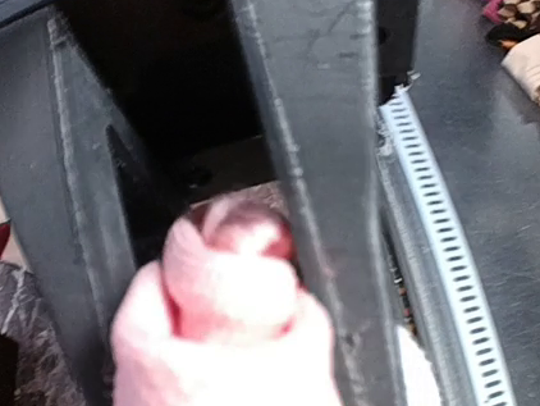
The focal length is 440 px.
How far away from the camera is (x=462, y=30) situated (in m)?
0.61

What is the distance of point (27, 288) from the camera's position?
393 millimetres

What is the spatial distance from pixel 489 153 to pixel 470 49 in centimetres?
20.1

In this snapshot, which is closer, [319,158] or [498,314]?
[319,158]

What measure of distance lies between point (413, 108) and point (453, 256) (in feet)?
0.66

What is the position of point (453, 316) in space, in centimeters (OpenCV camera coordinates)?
(17.4, 10.7, 38.2)

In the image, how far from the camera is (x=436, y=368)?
0.36 meters

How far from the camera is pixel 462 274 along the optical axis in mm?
404

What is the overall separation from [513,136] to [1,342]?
2.020 ft

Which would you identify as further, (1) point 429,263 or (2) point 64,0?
(1) point 429,263

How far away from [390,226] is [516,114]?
0.27 m

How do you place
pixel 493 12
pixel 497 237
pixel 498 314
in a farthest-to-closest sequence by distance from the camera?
pixel 493 12, pixel 497 237, pixel 498 314

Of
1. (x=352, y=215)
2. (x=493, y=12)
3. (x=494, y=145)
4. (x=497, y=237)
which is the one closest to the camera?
(x=352, y=215)

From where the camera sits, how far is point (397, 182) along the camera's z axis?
458 mm

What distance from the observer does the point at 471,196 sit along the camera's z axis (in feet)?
1.48

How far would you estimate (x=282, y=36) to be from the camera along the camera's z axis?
0.184ft

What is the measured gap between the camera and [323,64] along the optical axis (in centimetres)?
5.6

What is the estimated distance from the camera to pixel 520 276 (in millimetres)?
402

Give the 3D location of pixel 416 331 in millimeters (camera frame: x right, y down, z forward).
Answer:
(135, 117, 378)

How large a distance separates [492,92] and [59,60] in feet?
1.96

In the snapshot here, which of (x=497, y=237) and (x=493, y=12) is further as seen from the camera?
(x=493, y=12)

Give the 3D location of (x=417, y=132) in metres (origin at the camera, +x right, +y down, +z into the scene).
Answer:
(0.174, -0.084, 0.496)

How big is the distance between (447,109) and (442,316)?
0.27m
